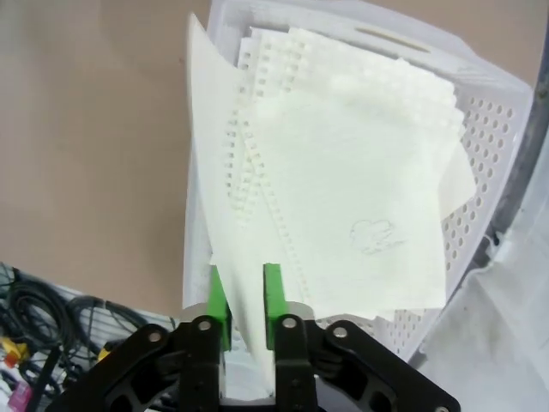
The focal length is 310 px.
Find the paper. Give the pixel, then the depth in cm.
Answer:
(343, 172), 23.7 cm

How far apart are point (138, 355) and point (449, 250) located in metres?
0.239

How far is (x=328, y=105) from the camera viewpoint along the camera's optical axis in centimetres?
21.5

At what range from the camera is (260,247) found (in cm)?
26.5

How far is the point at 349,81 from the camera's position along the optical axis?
0.685 feet

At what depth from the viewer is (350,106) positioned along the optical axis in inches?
8.54

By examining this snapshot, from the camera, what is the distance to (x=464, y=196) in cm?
21.6

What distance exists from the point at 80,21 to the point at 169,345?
0.876 feet

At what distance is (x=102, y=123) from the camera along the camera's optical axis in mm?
237

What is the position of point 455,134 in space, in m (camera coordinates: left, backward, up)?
(-0.147, -0.219, 0.065)

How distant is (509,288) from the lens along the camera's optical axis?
106.8 cm

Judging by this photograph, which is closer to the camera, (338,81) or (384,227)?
(338,81)

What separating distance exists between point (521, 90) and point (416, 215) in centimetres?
13.3

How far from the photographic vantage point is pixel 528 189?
1.109m

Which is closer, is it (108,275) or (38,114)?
(38,114)

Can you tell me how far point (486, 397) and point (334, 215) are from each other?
1.330m

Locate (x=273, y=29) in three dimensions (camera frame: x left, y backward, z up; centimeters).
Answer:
(0.1, -19.7, 13.2)

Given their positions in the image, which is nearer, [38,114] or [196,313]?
[196,313]
